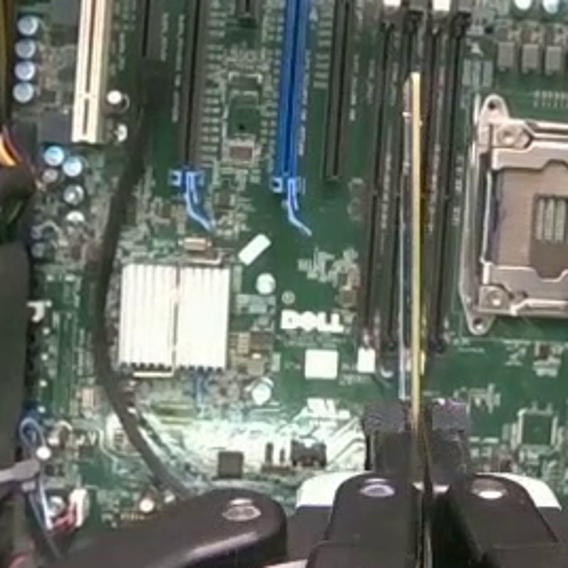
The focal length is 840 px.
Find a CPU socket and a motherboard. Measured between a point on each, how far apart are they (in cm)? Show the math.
CPU socket: at (549, 210), depth ≈ 36.2 cm
Motherboard: at (433, 30), depth ≈ 35.5 cm
Difference in the image plane ≈ 9.2 cm
Depth difference = 36.2 − 35.5 = 0.7 cm
Distance = √(difference in the image plane² + depth difference²) = √(9.2² + 0.7²) = 9.2 cm
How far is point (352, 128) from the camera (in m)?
0.357
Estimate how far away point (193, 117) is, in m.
0.349
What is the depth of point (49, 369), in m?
0.350
